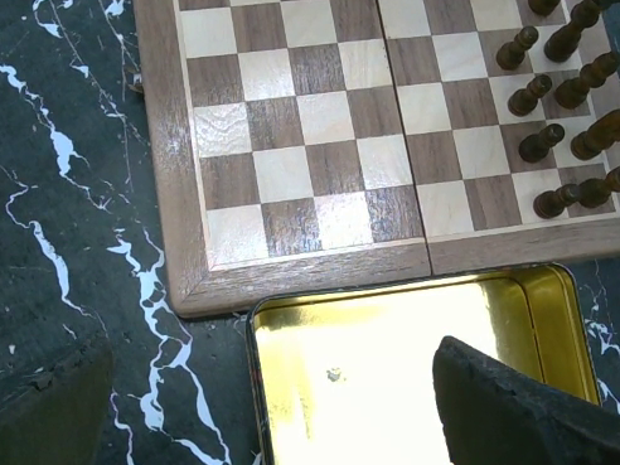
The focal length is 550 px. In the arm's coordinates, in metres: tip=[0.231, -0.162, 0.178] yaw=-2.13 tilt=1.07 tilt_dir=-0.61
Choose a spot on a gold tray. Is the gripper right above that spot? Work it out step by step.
Gold tray: at (343, 345)
Spot straight below the gripper: (252, 363)
Offset right in the image ≈ 0.054 m
Offset up in the image ≈ 0.012 m
Image right, in the arm's axes = (cos(yaw), sin(yaw)) = (cos(-2.13), sin(-2.13)) = (-0.531, -0.848)
Image up, in the arm's axes = (-sin(yaw), cos(yaw)) = (0.848, -0.531)
Move = offset right · image right + offset up · image up = 0.054 · (-0.531, -0.848) + 0.012 · (0.848, -0.531) = (-0.018, -0.052) m
Goal = tip + move = (0.231, -0.162) + (-0.018, -0.052) = (0.213, -0.214) m
Distance to move = √((-0.018)² + (-0.052)²) = 0.055 m
Lined up (within 0.02 m)? 0.055 ≥ 0.02, so no
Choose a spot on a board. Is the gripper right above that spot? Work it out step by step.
Board: at (347, 180)
Spot straight below the gripper: (252, 363)
Offset right in the image ≈ 0.053 m
Offset up in the image ≈ 0.103 m
Image right, in the arm's axes = (cos(yaw), sin(yaw)) = (cos(-2.13), sin(-2.13)) = (-0.531, -0.848)
Image up, in the arm's axes = (-sin(yaw), cos(yaw)) = (0.848, -0.531)
Move = offset right · image right + offset up · image up = 0.053 · (-0.531, -0.848) + 0.103 · (0.848, -0.531) = (0.059, -0.100) m
Goal = tip + move = (0.231, -0.162) + (0.059, -0.100) = (0.290, -0.262) m
Distance to move = √(0.059² + (-0.100)²) = 0.116 m
Lined up (within 0.02 m)? 0.116 ≥ 0.02, so no
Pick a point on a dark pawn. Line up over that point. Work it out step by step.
Dark pawn: at (524, 98)
Spot straight below the gripper: (252, 363)
Offset right in the image ≈ 0.155 m
Offset up in the image ≈ 0.151 m
Image right, in the arm's axes = (cos(yaw), sin(yaw)) = (cos(-2.13), sin(-2.13)) = (-0.531, -0.848)
Image up, in the arm's axes = (-sin(yaw), cos(yaw)) = (0.848, -0.531)
Move = offset right · image right + offset up · image up = 0.155 · (-0.531, -0.848) + 0.151 · (0.848, -0.531) = (0.046, -0.212) m
Goal = tip + move = (0.231, -0.162) + (0.046, -0.212) = (0.277, -0.374) m
Distance to move = √(0.046² + (-0.212)²) = 0.217 m
Already lined up (within 0.02 m)? 0.217 ≥ 0.02, so no
